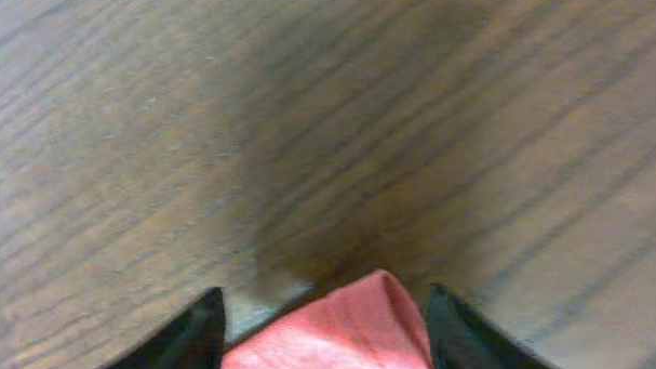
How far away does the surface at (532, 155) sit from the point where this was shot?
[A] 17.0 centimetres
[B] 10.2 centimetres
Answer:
B
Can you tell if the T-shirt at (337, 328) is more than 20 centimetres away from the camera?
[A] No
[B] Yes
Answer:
A
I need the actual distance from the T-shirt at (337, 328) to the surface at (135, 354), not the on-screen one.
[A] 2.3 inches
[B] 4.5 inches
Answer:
A
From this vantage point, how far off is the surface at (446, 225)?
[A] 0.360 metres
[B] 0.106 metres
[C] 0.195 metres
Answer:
B
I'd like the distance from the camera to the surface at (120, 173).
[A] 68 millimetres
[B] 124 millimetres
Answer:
B
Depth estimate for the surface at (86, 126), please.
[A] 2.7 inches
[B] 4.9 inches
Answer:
B
